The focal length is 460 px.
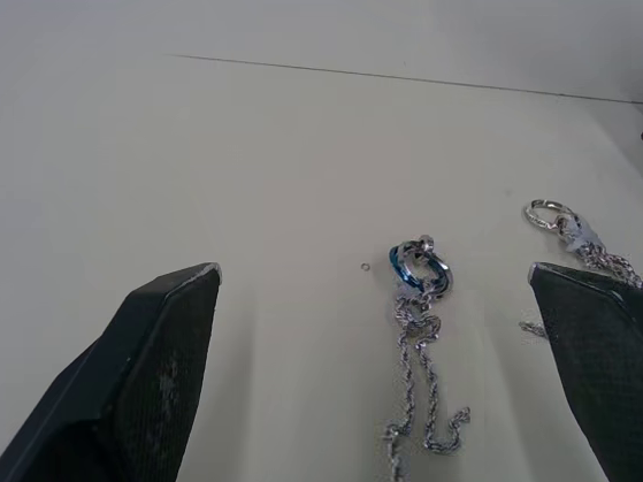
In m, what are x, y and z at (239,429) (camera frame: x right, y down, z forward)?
(-0.021, 0.049, 0.120)

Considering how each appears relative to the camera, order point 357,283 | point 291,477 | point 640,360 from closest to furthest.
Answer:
point 640,360
point 291,477
point 357,283

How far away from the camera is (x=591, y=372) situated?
0.08 metres

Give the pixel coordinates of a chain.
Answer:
[419, 339]

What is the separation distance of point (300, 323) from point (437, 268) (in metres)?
0.05

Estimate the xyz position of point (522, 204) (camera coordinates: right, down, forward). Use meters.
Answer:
(0.085, -0.015, 0.187)

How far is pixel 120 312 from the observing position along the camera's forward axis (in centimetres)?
7.1

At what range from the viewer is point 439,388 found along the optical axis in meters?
0.13

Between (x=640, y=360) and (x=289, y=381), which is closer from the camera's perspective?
(x=640, y=360)

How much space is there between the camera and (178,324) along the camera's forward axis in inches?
3.01

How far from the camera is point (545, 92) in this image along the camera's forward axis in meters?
0.25

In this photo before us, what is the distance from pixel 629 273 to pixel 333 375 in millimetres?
117

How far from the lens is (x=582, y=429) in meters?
0.08

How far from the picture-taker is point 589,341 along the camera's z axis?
7.7 centimetres

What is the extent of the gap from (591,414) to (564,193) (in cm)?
14.1

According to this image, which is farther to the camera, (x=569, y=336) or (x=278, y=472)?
(x=278, y=472)

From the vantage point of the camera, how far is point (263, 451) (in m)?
0.12

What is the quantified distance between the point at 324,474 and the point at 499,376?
0.06 m
